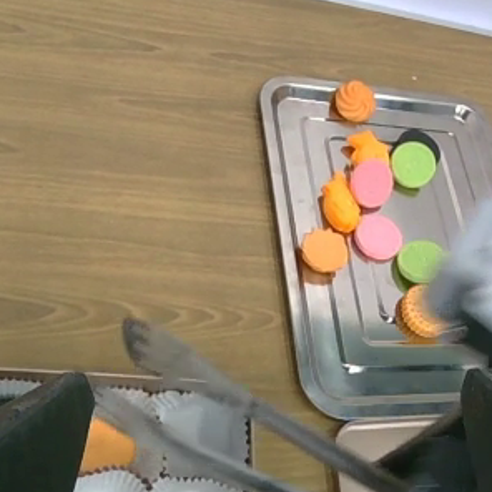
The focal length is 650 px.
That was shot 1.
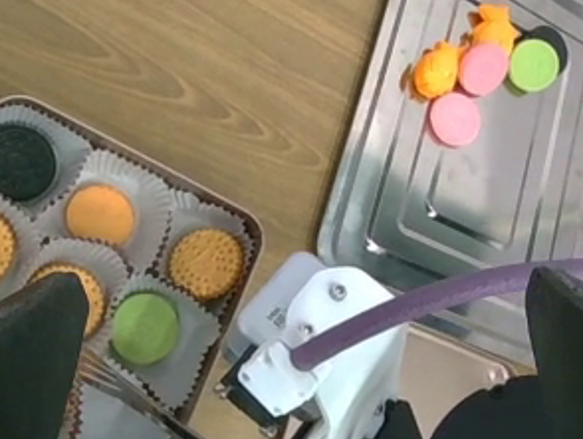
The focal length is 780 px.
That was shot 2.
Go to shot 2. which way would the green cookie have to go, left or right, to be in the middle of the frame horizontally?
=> Right.
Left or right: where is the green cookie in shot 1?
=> Right.
